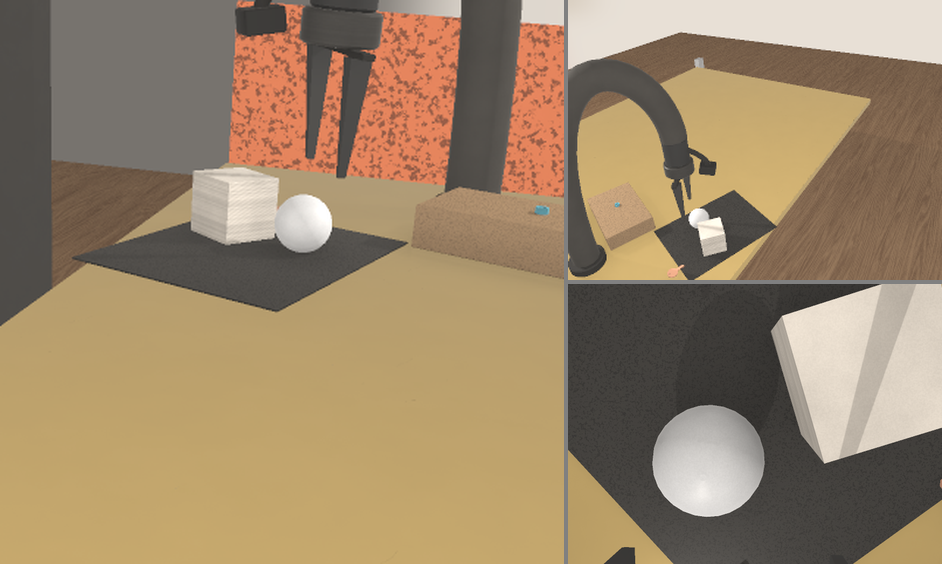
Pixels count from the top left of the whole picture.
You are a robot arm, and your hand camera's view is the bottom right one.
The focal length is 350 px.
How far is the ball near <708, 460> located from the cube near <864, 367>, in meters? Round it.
around 0.08 meters

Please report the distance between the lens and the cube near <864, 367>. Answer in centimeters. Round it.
around 14 centimeters

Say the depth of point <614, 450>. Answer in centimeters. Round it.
around 21 centimeters

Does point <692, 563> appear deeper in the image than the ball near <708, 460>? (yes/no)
yes

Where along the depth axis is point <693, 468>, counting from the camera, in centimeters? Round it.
around 15 centimeters

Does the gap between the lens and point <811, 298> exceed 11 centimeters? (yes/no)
yes

